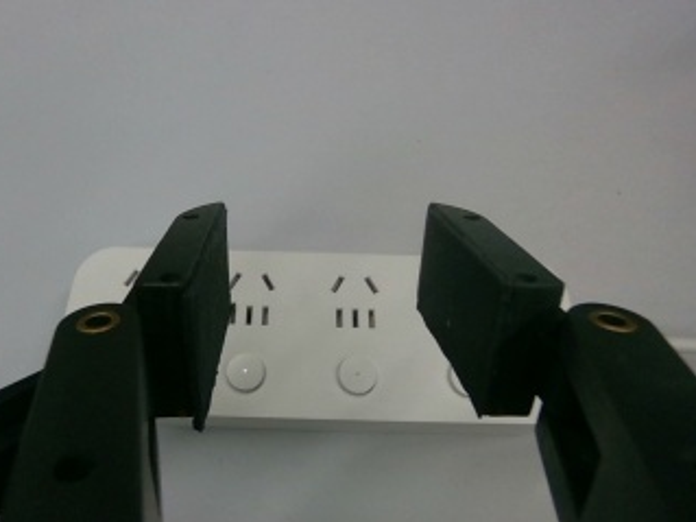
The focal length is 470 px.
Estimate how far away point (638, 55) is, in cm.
28.7
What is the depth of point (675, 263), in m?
0.230
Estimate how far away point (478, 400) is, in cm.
8.8
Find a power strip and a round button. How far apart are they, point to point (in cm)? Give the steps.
Power strip: pixel (334, 363), depth ≈ 18.1 cm
Round button: pixel (245, 365), depth ≈ 17.9 cm
Gap in the image plane ≈ 3.4 cm
Depth gap = 18.1 − 17.9 = 0.2 cm
Total distance = √(gap in the image plane² + depth gap²) = √(3.4² + 0.2²) = 3.4 cm
